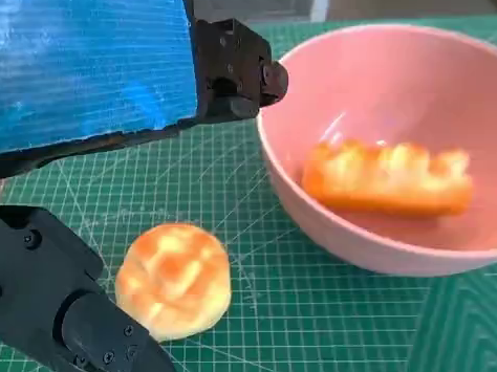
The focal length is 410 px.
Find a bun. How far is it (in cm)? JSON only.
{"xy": [175, 278], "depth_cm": 25.0}
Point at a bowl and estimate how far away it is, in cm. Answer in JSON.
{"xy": [336, 246], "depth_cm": 23.8}
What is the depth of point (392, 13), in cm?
166.9
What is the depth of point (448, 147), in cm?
31.5
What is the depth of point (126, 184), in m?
0.35
